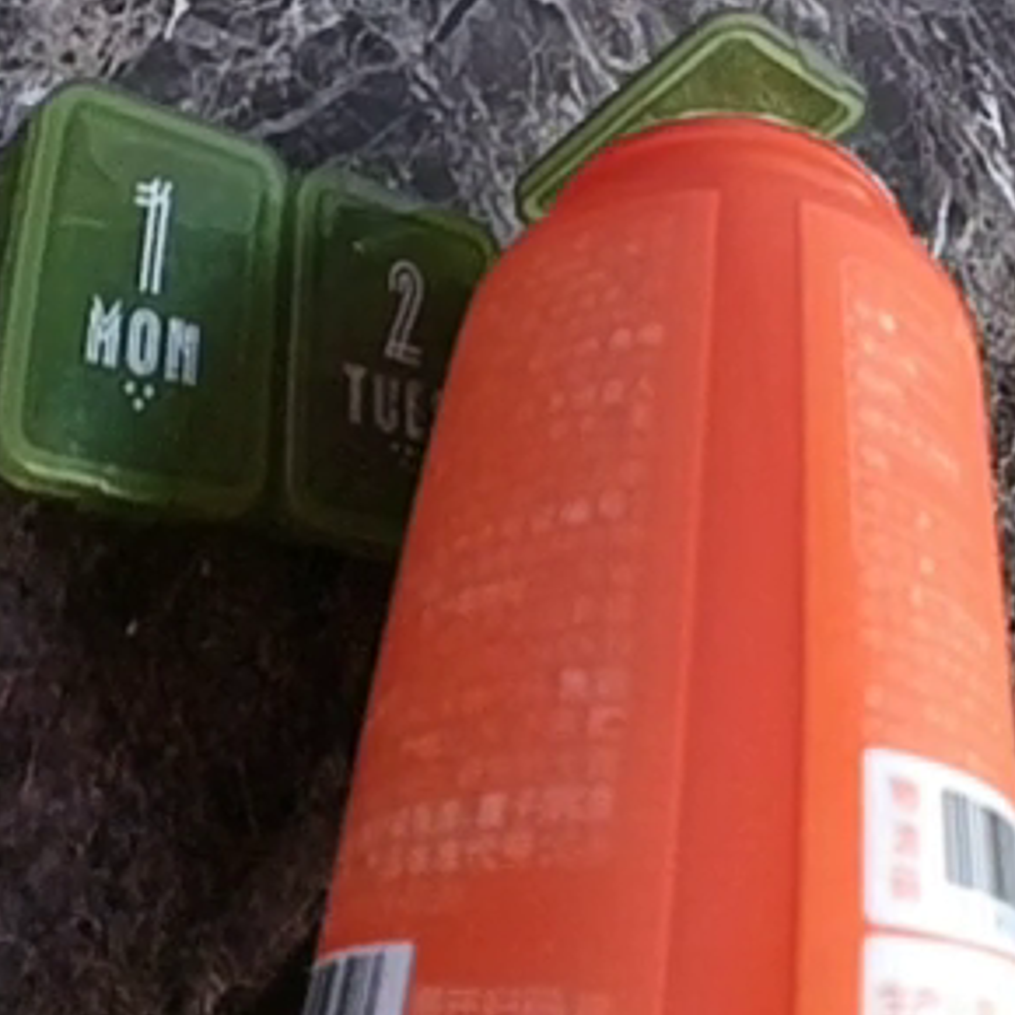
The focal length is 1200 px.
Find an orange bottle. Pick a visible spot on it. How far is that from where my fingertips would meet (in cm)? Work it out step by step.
Where the fingertips would meet: at (667, 970), depth: about 9.2 cm
Orange bottle: at (680, 908), depth: about 5.9 cm
Forward = object depth - fingertip depth = 5.9 - 9.2 = -3.3 cm
Right of the fingertips: about 0.0 cm
Down from the fingertips: about -2.4 cm
Straight-line distance = sqrt(forward^2 + right^2 + down^2) = sqrt((-3.3)^2 + 0.0^2 + (-2.4)^2) = 4.1 cm
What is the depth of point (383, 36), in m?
0.179
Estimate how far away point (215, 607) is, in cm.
12.5
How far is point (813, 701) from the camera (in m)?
0.068
